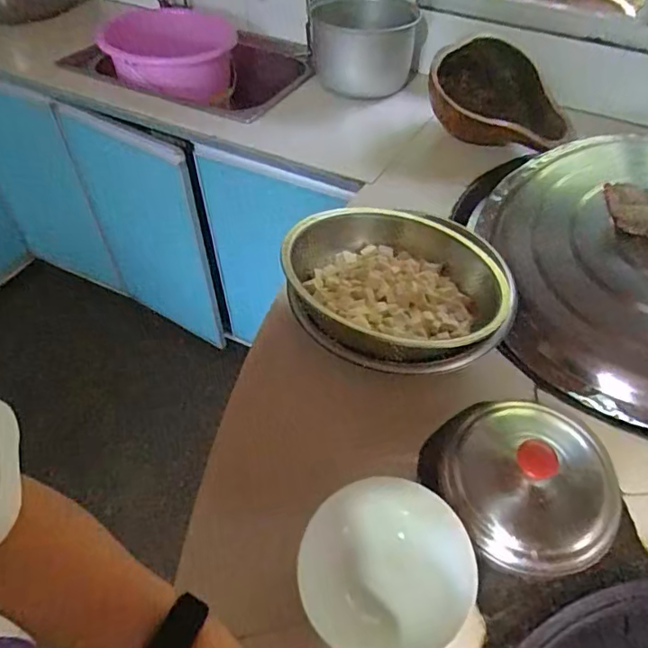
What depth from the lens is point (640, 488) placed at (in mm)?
543

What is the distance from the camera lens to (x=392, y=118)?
1072 mm

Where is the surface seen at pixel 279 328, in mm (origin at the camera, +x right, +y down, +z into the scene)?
(-54, 4, 665)

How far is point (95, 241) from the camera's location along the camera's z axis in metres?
1.63

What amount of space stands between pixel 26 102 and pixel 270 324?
101.8cm

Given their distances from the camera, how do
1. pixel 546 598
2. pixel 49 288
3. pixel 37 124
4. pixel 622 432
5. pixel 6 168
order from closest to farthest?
pixel 546 598
pixel 622 432
pixel 37 124
pixel 6 168
pixel 49 288

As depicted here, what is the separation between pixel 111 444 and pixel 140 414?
10.8 centimetres

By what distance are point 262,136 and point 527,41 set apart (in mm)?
610

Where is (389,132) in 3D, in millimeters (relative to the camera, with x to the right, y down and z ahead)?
(140, -404, 1071)

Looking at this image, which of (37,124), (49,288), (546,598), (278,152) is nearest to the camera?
(546,598)

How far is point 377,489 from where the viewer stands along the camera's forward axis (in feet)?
1.62

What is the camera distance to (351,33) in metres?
0.99

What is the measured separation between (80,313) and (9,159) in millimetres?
477

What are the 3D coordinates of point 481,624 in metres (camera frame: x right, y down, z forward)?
(0.144, 0.270, 0.475)

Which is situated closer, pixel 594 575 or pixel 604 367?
pixel 594 575

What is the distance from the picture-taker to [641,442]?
0.58 m

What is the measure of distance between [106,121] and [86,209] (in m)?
0.39

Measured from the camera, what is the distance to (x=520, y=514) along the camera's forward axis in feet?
1.64

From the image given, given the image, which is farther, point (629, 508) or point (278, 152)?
point (278, 152)

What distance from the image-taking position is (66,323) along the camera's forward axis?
1.65m

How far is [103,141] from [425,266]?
0.93m

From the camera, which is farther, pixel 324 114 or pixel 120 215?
pixel 120 215

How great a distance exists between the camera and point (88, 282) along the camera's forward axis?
1.74 meters
